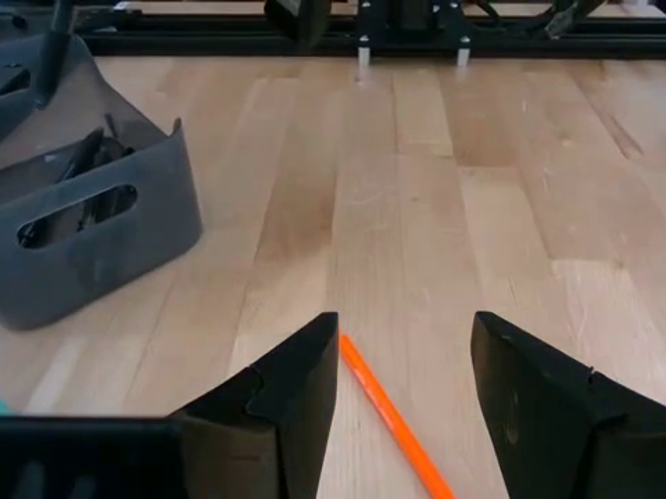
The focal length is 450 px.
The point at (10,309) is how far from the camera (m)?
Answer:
0.247 metres
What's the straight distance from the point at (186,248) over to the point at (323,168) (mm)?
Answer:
124 millimetres
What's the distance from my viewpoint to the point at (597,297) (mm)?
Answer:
256 millimetres
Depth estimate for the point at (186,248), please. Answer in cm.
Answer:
30.0 centimetres
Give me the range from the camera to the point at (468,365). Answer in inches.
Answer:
9.1 inches
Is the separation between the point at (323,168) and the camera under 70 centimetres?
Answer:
yes
